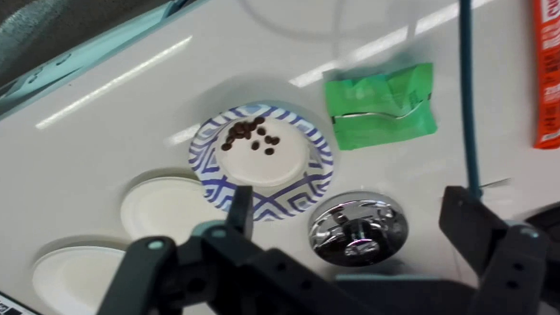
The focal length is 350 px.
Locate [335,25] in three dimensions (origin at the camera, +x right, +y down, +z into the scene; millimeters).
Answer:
(48, -114, 306)

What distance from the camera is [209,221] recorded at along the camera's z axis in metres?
0.45

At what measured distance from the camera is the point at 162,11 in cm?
32.4

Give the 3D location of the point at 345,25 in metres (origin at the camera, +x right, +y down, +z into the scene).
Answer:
(0.057, -0.114, 0.306)

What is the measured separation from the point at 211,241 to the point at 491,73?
1.085 ft

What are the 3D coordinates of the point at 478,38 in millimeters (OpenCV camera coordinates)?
(176, -105, 313)

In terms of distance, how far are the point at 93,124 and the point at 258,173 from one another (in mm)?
180

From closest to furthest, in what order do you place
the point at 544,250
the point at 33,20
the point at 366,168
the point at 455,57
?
the point at 544,250
the point at 455,57
the point at 366,168
the point at 33,20

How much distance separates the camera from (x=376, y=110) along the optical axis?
33.5cm

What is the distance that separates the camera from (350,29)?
30.8 cm

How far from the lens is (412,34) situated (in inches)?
12.21

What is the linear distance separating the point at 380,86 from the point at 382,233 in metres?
0.20

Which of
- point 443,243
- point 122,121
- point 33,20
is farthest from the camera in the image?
point 33,20

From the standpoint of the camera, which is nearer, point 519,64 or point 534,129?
point 519,64

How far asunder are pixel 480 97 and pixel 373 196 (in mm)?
153

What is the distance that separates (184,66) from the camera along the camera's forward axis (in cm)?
32.7

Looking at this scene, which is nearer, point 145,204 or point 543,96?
point 543,96

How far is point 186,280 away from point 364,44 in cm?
26.9

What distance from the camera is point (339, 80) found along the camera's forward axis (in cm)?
33.5

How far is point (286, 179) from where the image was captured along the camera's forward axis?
1.332 ft

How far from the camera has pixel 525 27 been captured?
0.31 meters

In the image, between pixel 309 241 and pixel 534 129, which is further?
pixel 309 241

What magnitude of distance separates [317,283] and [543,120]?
372 millimetres
